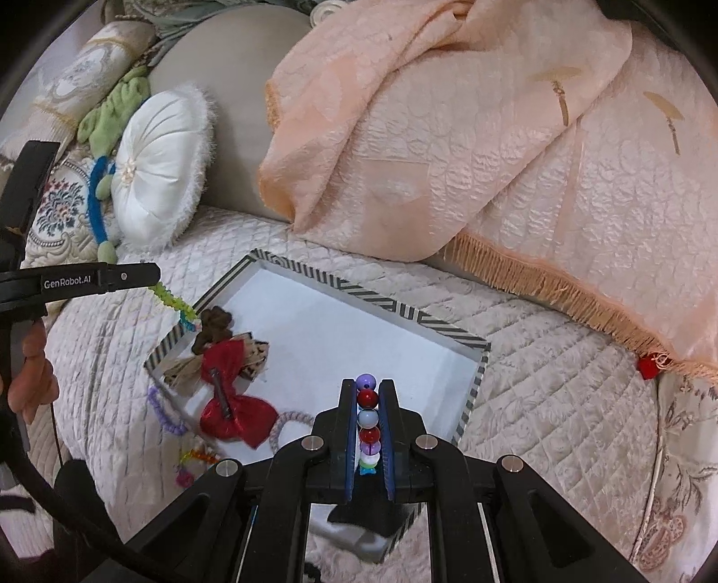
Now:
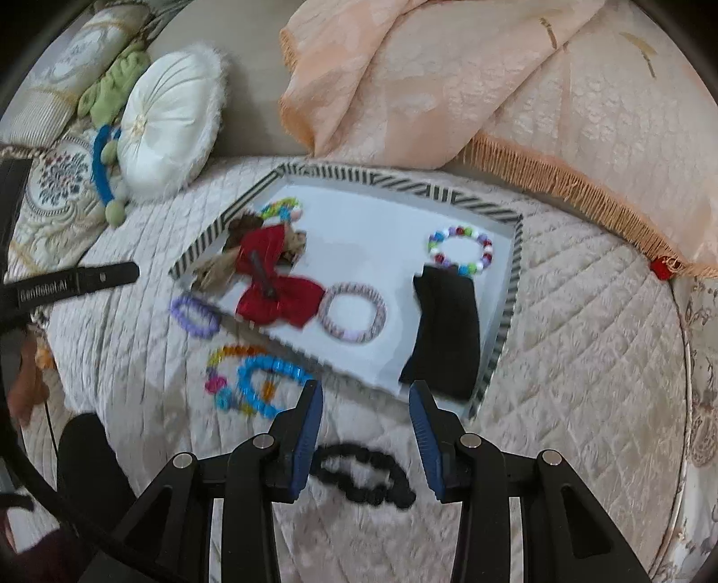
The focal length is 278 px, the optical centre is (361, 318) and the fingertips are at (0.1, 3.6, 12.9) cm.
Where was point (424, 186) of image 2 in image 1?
[390, 301]
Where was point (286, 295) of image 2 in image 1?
[242, 415]
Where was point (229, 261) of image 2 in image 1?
[195, 367]
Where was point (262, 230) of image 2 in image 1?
[223, 345]
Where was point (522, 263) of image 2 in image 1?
[481, 393]
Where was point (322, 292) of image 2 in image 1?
[275, 415]
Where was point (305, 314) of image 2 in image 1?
[258, 437]
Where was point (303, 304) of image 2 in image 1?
[256, 426]
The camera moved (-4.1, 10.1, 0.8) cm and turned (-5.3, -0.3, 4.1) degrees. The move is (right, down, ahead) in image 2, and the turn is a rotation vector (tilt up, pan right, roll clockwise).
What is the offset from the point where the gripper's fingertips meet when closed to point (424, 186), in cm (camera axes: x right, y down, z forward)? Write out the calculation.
In image 1: (390, 301)
Lens distortion: too large to triangulate
Depth by eye ≈ 28.2 cm
Right of the camera ≈ 7.1 cm
Down from the camera ≈ -14.9 cm
From the fingertips = (right, down, depth) − fingertips = (7.1, -14.9, 28.2) − (0.1, 3.6, 12.9) = (7.0, -18.5, 15.3) cm
Would closing now pinch that exact spot? no
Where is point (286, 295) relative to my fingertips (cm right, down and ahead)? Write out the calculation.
In image 1: (242, 415)
Lens distortion: too large to triangulate
Depth by eye ≈ 23.9 cm
Right of the camera ≈ -6.6 cm
Down from the camera ≈ -2.0 cm
From the fingertips = (right, down, depth) − fingertips = (-6.6, -2.0, 23.9) − (0.1, 3.6, 12.9) = (-6.7, -5.6, 11.0) cm
Would closing now pinch that exact spot? no
